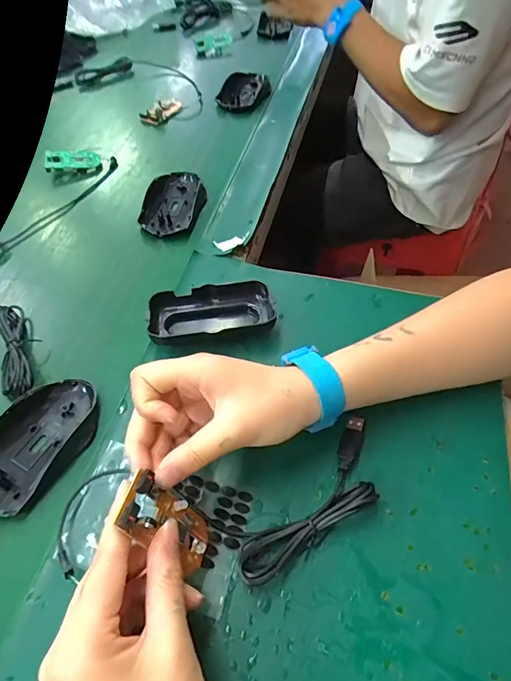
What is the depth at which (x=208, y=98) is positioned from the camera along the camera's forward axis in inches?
26.55

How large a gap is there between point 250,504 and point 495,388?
0.701ft

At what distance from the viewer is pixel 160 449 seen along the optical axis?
281mm

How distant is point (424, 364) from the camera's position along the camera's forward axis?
1.045 ft

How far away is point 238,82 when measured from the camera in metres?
0.69

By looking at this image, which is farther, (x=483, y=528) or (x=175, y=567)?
(x=483, y=528)

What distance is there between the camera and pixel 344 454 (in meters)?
0.31

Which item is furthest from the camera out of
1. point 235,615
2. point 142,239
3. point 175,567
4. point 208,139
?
point 208,139

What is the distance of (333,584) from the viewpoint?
26.8cm

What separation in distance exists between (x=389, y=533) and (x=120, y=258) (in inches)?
14.89

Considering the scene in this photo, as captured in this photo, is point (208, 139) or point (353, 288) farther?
point (208, 139)

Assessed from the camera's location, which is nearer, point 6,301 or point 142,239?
point 6,301

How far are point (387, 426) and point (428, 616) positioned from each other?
122 mm

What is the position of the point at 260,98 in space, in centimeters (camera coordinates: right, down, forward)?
(0.7, -37.7, 66.2)

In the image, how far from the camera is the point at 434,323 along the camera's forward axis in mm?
313

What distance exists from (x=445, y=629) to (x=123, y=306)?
0.37 metres

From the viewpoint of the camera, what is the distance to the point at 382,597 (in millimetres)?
263

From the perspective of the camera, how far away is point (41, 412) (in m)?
0.35

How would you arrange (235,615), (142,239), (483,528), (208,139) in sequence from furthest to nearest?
(208,139) > (142,239) > (483,528) > (235,615)

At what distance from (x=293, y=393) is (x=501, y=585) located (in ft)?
0.58

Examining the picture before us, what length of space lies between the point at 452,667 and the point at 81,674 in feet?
0.66

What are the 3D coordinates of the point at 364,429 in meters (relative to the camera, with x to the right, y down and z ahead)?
(0.083, 0.068, 0.323)

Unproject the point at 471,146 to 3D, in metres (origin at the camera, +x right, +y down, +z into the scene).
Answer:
(0.361, -0.324, 0.710)
